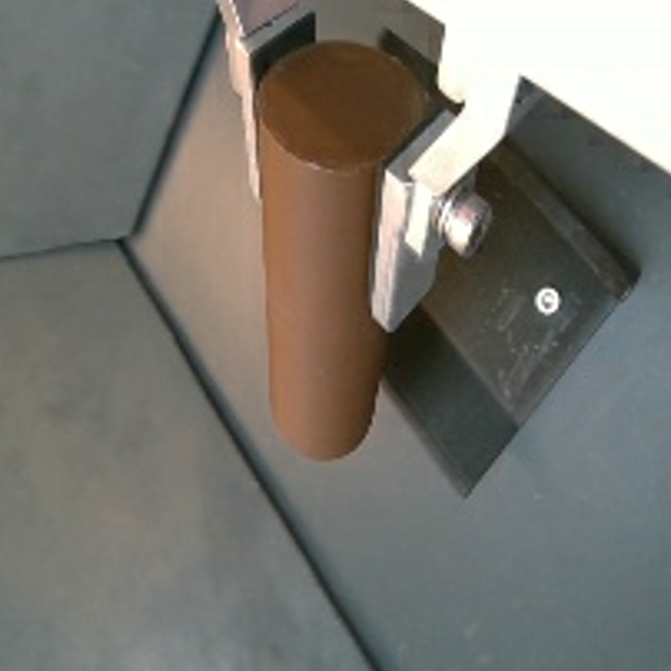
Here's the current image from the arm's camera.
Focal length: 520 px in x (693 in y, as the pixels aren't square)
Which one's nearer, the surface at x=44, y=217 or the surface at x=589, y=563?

the surface at x=589, y=563

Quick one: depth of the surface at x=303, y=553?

35.0 centimetres

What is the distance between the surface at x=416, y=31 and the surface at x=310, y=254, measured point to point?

19.3 centimetres

